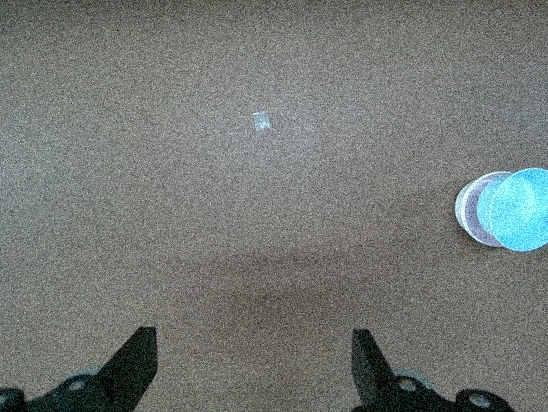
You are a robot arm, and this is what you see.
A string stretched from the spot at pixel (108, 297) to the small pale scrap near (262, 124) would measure 402 millimeters.
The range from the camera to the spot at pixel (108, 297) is 579 millimeters.
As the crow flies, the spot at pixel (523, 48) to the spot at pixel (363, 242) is 397 millimeters.
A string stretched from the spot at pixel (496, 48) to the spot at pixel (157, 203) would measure 604 millimeters.
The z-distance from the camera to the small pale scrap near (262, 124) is 544 millimeters.
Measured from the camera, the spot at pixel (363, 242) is 565 millimeters away.
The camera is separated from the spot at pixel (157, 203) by 561 millimeters.
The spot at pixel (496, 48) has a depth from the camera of 523 millimeters.
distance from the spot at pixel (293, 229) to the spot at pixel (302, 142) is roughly 146 millimeters
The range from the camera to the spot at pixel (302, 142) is 547 millimeters.
